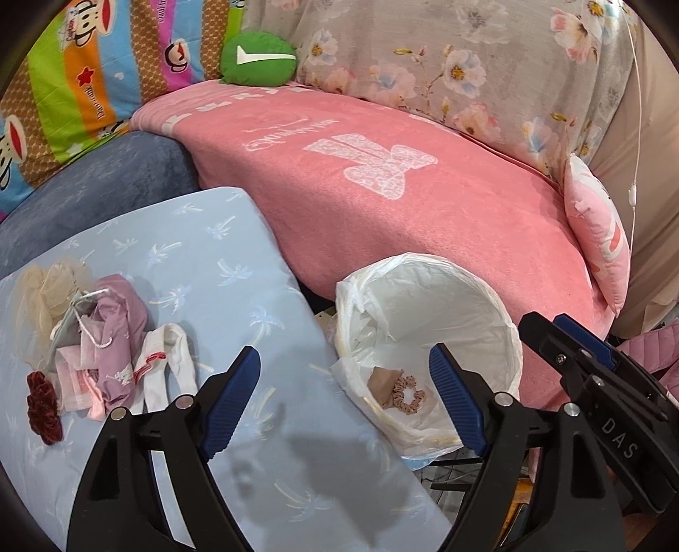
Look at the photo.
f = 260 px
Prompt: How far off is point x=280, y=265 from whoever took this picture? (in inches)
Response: 12.7 inches

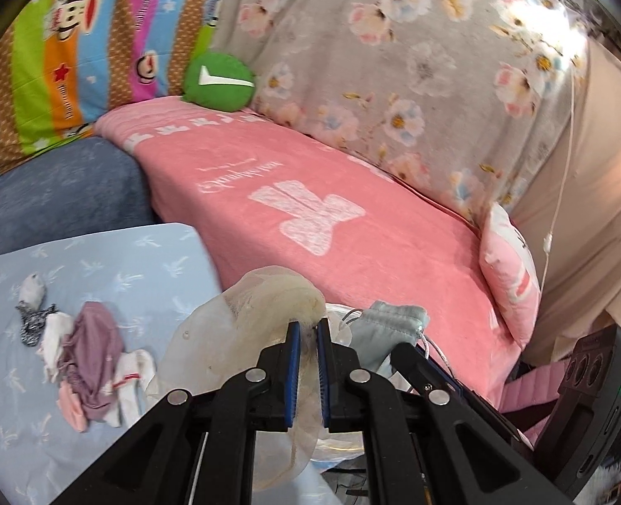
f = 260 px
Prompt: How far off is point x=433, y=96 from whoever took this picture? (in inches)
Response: 27.7 inches

